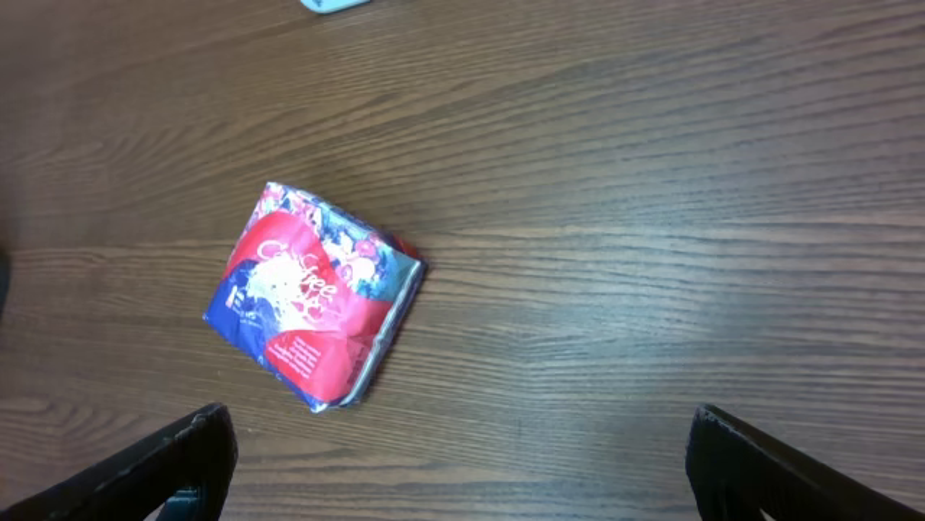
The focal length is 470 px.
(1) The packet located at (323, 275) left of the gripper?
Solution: Yes.
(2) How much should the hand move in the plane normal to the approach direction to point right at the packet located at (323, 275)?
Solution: Left by 9.1 cm, down by 6.9 cm.
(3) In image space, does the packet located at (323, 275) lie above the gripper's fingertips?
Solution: Yes.
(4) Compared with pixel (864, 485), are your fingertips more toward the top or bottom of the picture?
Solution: Top.
